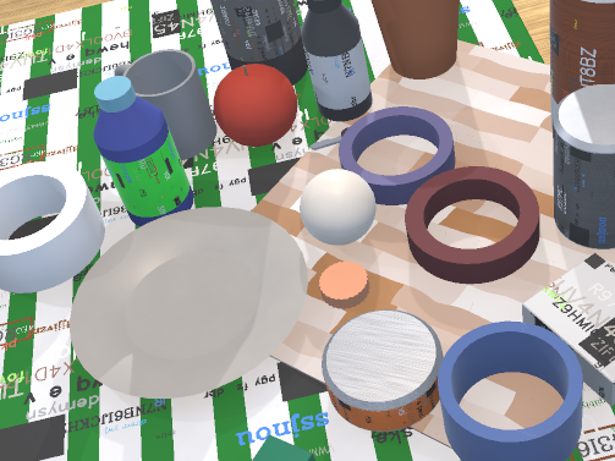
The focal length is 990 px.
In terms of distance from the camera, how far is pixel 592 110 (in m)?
0.707

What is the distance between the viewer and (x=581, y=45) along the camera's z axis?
29.68 inches

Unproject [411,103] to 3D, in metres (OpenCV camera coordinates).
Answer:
(0.097, -0.118, 0.919)

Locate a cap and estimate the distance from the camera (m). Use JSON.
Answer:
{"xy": [344, 285], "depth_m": 0.769}

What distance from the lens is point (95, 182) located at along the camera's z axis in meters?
0.928

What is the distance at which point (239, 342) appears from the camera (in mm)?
755

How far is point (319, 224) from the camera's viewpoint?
2.553 ft

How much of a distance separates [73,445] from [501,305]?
1.085 ft

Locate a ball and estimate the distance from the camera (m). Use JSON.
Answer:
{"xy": [338, 207], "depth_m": 0.770}

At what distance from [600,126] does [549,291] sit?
0.404 feet

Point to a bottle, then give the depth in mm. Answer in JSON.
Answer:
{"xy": [139, 153], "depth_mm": 809}

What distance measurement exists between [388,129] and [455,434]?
1.083ft

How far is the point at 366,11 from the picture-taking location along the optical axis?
1.035 meters

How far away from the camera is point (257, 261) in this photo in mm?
810

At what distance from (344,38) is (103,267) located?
0.281 metres

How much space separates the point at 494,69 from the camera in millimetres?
931

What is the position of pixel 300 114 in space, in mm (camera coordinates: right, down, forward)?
(-7, -110, 941)
